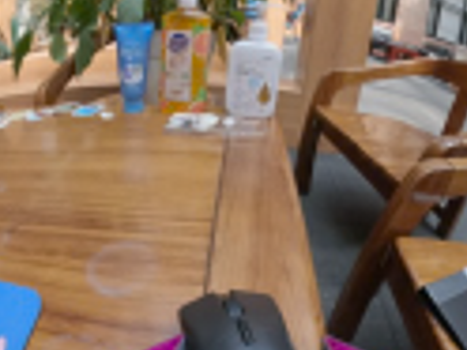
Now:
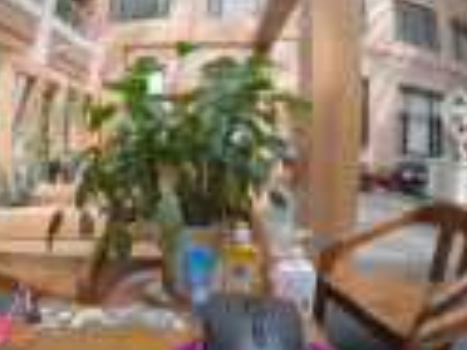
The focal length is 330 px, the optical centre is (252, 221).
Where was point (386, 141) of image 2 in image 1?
[415, 21]
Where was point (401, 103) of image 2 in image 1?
out of view
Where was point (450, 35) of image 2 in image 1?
out of view
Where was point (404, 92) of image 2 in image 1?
out of view
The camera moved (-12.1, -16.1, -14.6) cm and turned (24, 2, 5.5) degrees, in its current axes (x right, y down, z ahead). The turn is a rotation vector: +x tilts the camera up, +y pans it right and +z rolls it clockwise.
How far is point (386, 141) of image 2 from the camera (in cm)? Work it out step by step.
In image 1: (415, 21)
Lens distortion: too large to triangulate
Estimated depth ≈ 708.6 cm
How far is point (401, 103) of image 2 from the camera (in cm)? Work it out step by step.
In image 1: out of view, so can't triangulate
Estimated depth ≈ 694.9 cm
